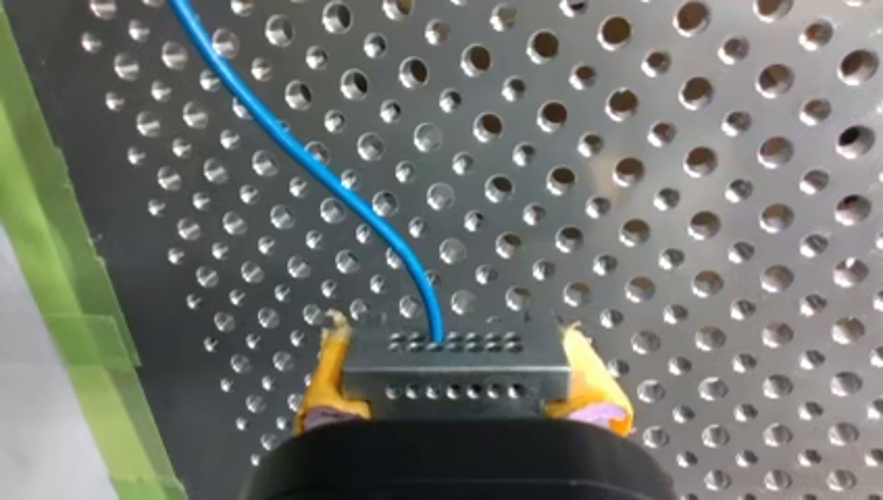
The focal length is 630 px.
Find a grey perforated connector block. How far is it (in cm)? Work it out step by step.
Position in the image: (482, 376)
Endpoints: (344, 370), (569, 370)
Size in pixels = 569 - 344 = 225 px
True size ~ 4.0 cm
Depth = focal length * true size / size in pixels = 630 * 4.0 / 225 = 11.2 cm
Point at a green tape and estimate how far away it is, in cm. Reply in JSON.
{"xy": [40, 217], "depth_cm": 25.2}
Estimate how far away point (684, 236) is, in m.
0.196
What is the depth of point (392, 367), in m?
0.112
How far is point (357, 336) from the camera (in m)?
0.123
